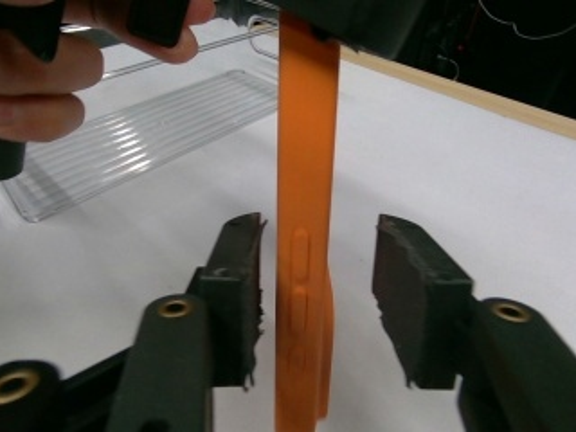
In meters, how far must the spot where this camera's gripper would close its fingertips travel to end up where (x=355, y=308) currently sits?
0.10

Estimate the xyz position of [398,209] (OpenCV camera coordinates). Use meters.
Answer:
(0.072, -0.004, 0.256)

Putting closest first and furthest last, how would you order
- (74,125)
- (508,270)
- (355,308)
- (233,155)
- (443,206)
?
(74,125) < (355,308) < (508,270) < (443,206) < (233,155)

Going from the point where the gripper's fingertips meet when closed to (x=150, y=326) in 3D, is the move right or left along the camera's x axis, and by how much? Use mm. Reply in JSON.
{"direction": "left", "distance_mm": 29}

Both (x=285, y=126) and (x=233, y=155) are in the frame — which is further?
(x=233, y=155)

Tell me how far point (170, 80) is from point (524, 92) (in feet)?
4.06

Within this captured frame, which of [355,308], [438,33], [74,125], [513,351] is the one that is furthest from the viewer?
[438,33]

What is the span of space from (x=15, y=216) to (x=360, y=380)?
22.4 cm

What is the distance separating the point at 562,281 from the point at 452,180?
0.315 feet

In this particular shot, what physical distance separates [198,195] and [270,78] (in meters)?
0.19

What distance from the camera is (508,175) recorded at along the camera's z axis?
289 mm

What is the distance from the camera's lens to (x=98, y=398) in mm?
62

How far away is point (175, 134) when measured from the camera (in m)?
0.31

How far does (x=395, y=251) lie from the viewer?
3.35 inches

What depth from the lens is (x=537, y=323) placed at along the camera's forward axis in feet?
0.20

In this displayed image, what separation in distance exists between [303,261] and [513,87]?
57.65 inches

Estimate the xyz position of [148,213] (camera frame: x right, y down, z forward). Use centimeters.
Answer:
(-8.8, -0.2, 24.5)

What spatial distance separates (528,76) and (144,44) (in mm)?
1376

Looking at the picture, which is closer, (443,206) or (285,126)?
(285,126)

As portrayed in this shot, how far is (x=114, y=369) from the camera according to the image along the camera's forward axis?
0.06m

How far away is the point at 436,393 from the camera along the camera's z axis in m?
0.17

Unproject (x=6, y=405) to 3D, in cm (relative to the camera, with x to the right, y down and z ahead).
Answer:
(-3.7, 2.5, 5.0)

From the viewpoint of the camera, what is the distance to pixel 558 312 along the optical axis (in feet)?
0.66

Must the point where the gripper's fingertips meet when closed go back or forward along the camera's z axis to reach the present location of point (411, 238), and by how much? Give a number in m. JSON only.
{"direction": "back", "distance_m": 0.028}

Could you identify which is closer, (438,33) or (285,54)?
(285,54)

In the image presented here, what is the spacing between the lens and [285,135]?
76 millimetres

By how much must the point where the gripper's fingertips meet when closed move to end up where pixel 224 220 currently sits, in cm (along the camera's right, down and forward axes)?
(-4.7, -0.4, 13.0)
